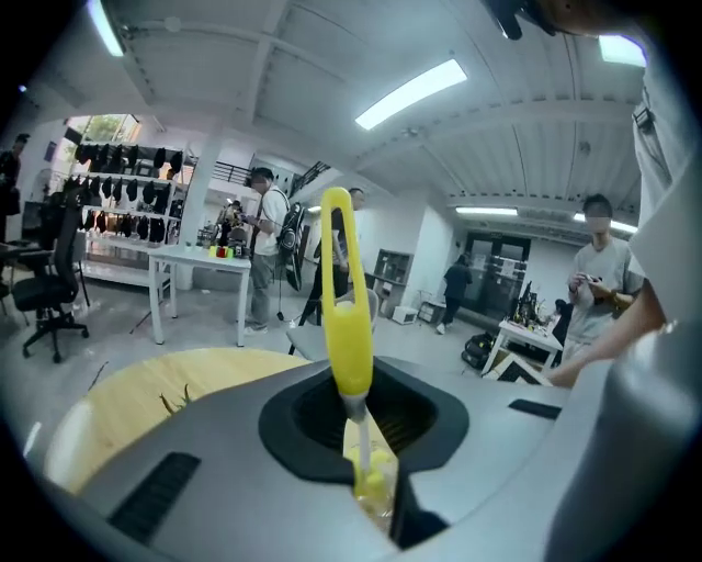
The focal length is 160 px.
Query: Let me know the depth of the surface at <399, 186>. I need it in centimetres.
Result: 346.2 centimetres
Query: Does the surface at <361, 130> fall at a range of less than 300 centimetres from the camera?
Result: Yep
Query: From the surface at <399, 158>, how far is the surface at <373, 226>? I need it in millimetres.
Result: 1828 millimetres
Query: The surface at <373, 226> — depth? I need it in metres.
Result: 4.091 metres
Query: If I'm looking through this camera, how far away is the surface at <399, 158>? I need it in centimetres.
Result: 246.2 centimetres
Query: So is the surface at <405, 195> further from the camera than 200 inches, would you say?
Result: Nope
